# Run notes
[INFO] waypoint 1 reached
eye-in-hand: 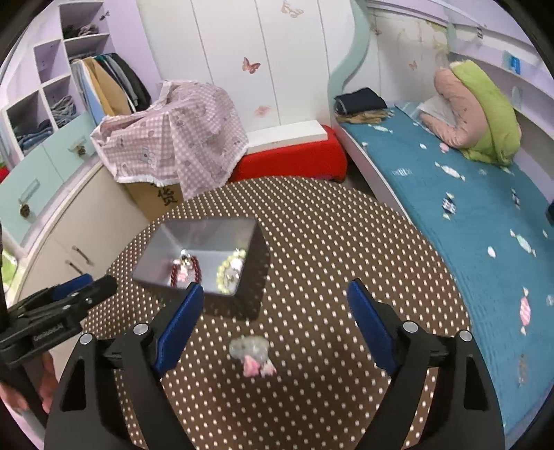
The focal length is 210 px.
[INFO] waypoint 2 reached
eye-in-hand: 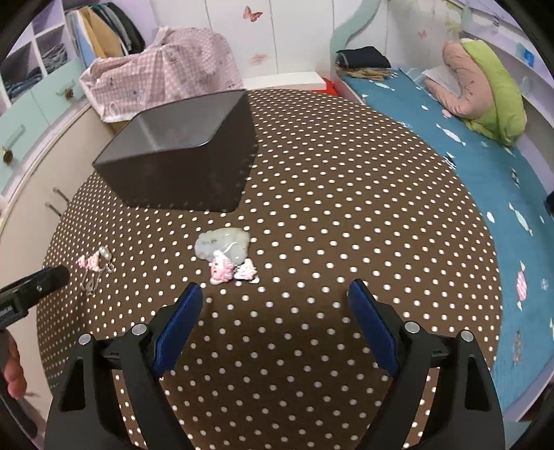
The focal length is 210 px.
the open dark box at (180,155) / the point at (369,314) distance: 0.144 m.
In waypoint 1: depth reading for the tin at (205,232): 0.271 m.
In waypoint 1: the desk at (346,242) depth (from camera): 0.269 m.
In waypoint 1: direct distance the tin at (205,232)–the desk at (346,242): 0.186 m.
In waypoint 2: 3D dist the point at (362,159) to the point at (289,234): 0.113 m.
